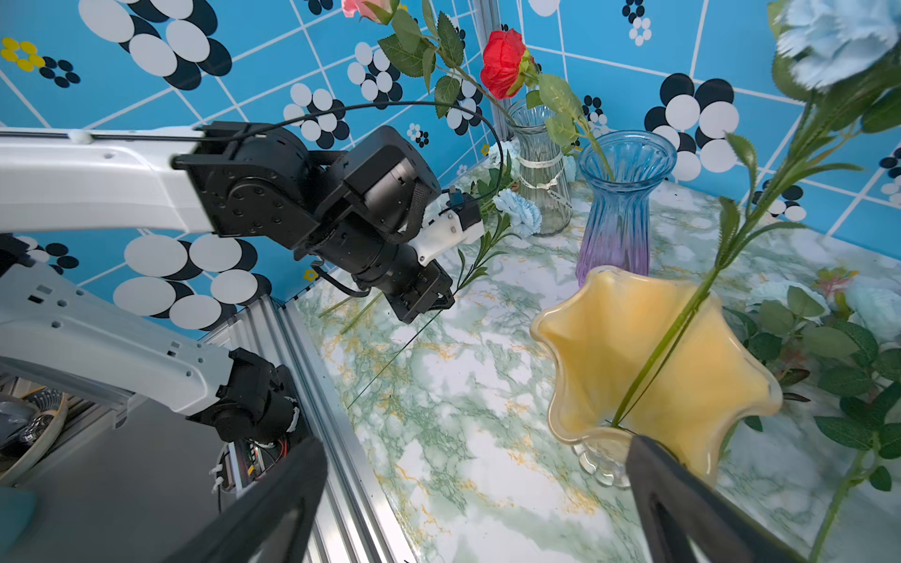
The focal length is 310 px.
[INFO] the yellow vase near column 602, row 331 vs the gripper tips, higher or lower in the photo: higher
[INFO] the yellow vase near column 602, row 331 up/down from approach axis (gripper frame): 7.5 cm down
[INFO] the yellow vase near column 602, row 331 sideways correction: 11.4 cm right
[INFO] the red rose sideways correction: 4.3 cm right
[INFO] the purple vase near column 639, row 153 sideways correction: 19.7 cm right
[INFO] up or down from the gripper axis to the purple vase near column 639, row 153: up
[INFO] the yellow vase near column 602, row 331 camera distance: 27.3 cm
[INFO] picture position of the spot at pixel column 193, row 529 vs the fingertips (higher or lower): lower
